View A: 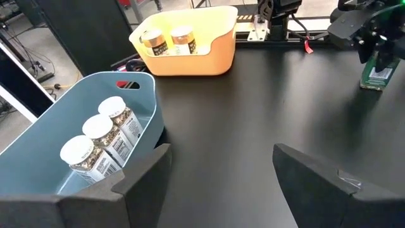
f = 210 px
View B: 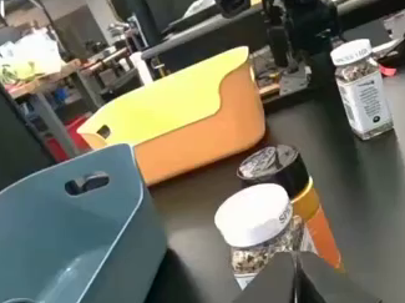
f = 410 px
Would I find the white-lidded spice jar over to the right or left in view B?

right

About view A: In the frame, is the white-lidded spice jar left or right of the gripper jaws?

left

